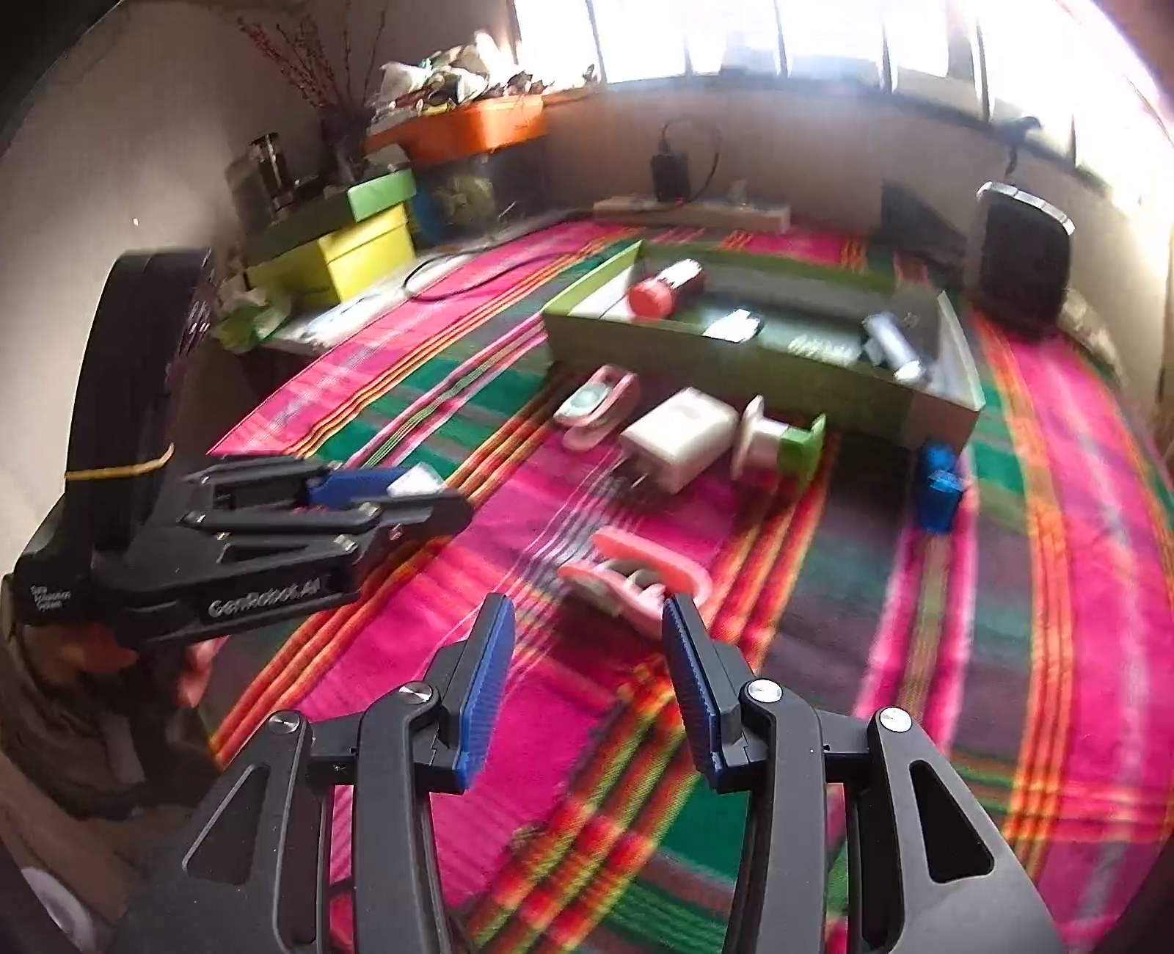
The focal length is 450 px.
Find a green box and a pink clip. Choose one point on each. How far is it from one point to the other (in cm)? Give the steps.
Green box: pixel (373, 197), depth ≈ 42.6 cm
Pink clip: pixel (633, 577), depth ≈ 14.4 cm
Offset in the image plane ≈ 48.2 cm
Depth offset = 42.6 − 14.4 = 28.2 cm
Straight-line distance = √(offset in the image plane² + depth offset²) = √(48.2² + 28.2²) = 55.8 cm
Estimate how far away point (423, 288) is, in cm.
44.1
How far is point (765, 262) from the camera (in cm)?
28.2
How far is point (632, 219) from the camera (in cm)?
50.8
